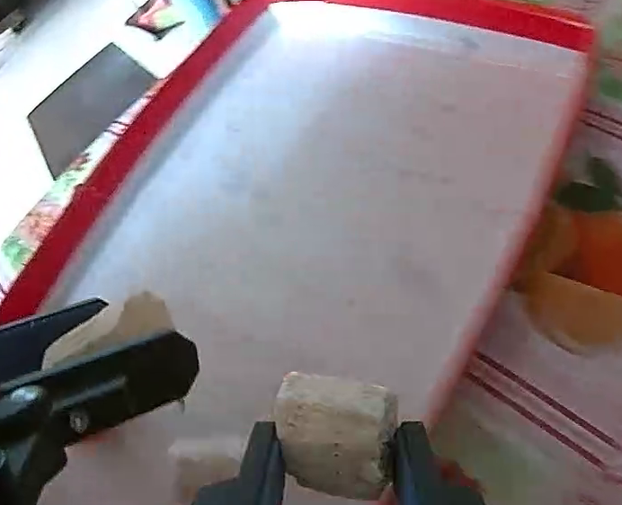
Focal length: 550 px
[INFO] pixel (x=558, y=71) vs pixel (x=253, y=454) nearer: Pixel (x=253, y=454).
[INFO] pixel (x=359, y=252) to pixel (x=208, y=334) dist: 6.9 cm.
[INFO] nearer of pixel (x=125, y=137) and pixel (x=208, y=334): Pixel (x=208, y=334).
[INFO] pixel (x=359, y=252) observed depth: 21.5 cm.
